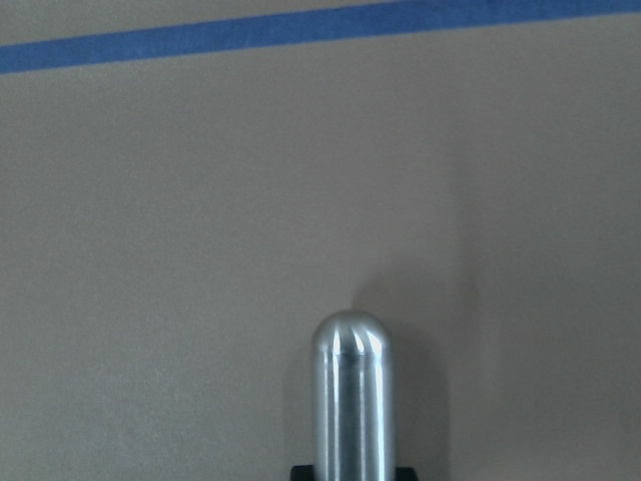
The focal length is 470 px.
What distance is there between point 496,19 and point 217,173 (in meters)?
0.098

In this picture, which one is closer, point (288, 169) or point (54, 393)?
point (288, 169)

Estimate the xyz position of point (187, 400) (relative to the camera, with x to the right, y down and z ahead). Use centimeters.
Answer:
(-4.9, 5.7, 17.0)

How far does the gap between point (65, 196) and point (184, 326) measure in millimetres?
65

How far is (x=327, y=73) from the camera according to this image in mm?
147

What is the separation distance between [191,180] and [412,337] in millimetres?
91

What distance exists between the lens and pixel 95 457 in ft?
0.595

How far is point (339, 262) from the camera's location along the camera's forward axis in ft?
0.502

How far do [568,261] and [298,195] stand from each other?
85mm

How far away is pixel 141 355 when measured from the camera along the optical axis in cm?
17.2

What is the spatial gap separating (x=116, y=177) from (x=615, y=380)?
0.576ft

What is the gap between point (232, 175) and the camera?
0.157m

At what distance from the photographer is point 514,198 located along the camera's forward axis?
140 millimetres

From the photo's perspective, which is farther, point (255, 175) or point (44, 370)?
point (44, 370)

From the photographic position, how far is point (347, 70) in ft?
0.477

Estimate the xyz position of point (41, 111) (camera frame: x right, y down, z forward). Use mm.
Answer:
(-101, -48, 168)

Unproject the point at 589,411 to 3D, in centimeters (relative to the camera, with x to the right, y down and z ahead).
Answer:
(8.2, 5.2, 14.2)

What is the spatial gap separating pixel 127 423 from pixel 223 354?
0.164 feet

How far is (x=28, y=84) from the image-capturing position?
168 millimetres

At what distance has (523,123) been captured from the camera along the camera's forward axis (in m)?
0.137
